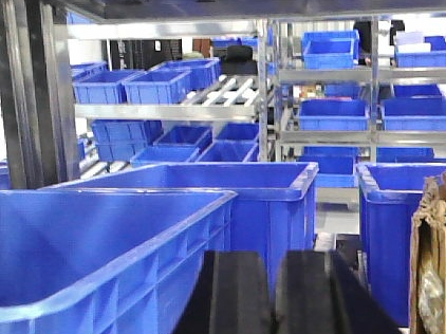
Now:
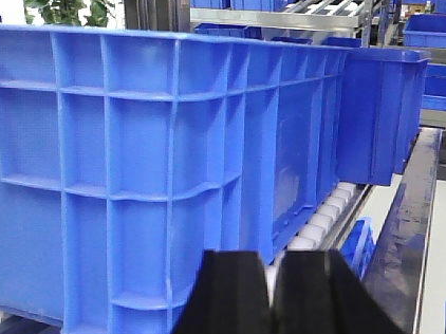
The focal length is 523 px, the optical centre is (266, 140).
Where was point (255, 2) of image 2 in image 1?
[152, 96]
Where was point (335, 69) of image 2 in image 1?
[221, 220]
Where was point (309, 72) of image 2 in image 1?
[191, 242]
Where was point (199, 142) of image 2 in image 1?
out of view
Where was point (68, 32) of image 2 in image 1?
out of view
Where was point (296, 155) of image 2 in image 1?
hidden
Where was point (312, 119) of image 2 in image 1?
hidden
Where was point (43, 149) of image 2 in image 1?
out of view
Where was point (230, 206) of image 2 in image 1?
out of view
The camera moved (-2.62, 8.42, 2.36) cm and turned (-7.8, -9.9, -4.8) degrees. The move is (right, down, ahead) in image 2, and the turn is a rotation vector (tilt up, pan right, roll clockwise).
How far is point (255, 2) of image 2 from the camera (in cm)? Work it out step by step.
Match in image 1: (152, 96)
Lens distortion: small
With the camera's turn undone = (152, 96) rotated by (7.8, 9.9, 4.8) degrees = (250, 19)
Disparity in y = 19 - 2 = 17 px
Pixels from centre = 19 - 140 = -121 px
Depth = (focal length · move down - pixels from centre · move ahead) / disparity = (523 · 8.42 - (-121) · 2.36) / 17 = (4403.66 - (-285.56)) / 17 = 4689.22 / 17 = 275.8 cm
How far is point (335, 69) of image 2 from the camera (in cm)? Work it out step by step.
Match in image 1: (221, 220)
Lens distortion: small
With the camera's turn undone = (221, 220) rotated by (7.8, 9.9, 4.8) degrees = (308, 148)
Disparity in y = 148 - 69 = 79 px
Pixels from centre = 148 - 140 = 8 px
Depth = (focal length · move down - pixels from centre · move ahead) / disparity = (523 · 8.42 - 8 · 2.36) / 79 = (4403.66 - 18.88) / 79 = 4384.78 / 79 = 55.5 cm
